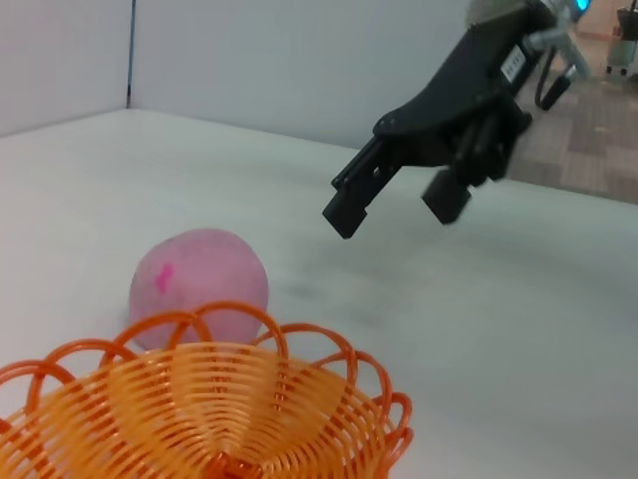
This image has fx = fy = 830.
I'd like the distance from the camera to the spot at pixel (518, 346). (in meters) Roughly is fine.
0.41 m
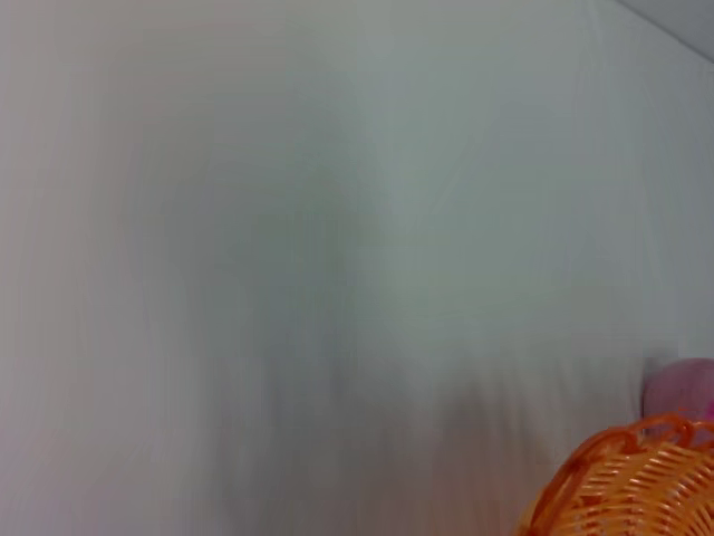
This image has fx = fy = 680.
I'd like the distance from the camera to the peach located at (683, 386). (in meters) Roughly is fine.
0.31 m
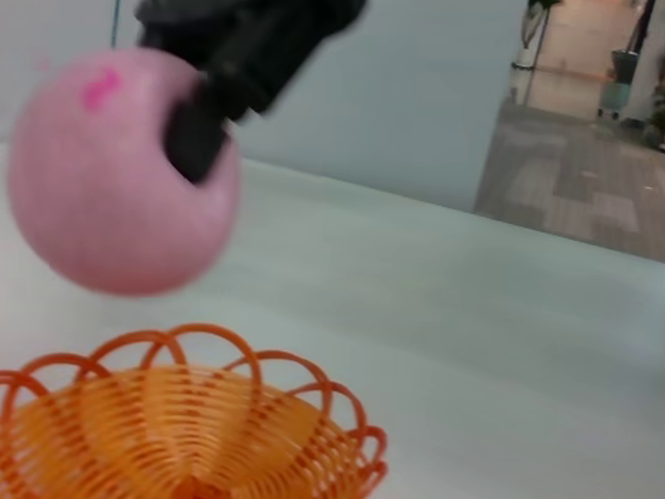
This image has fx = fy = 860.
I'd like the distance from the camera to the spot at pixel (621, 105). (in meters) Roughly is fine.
3.32 m
